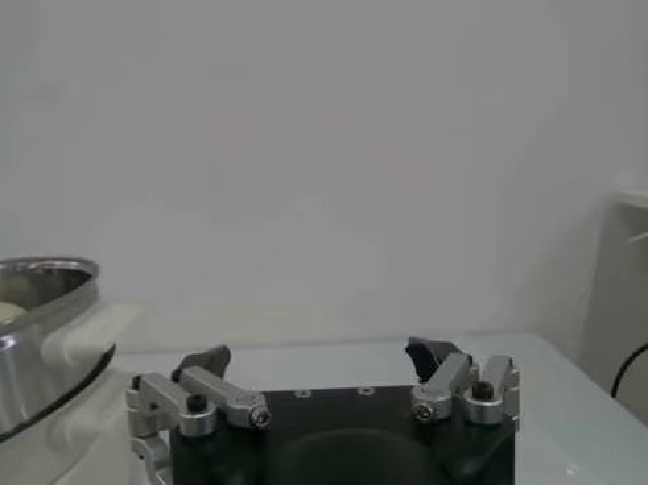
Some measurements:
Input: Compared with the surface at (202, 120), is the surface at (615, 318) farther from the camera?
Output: yes
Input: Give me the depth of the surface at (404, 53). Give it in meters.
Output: 0.637 m
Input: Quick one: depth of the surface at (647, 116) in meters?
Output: 0.674 m
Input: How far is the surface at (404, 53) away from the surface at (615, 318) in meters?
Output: 0.555 m
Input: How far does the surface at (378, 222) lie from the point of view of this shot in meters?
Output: 0.695 m
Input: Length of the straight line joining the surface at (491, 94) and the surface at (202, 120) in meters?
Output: 0.430 m
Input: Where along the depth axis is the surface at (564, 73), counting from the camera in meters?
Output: 0.654 m
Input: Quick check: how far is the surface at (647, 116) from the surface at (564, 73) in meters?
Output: 0.145 m
